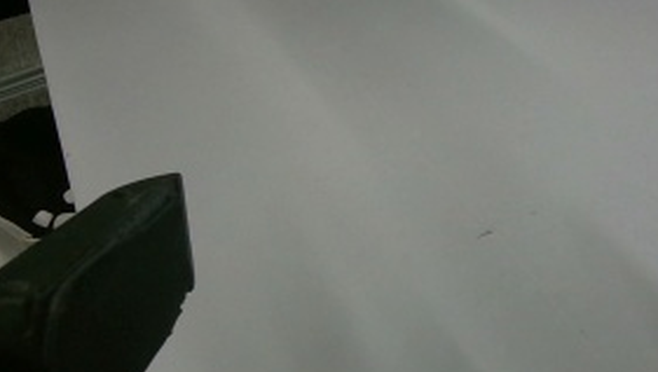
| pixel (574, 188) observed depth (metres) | 0.18 |
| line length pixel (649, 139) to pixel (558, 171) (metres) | 0.04 |
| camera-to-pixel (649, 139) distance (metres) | 0.19 |
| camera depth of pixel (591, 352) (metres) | 0.14 |
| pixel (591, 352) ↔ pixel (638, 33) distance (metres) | 0.16 |
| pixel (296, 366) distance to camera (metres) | 0.15 |
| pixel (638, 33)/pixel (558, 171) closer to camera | pixel (558, 171) |
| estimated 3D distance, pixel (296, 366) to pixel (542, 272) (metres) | 0.08 |
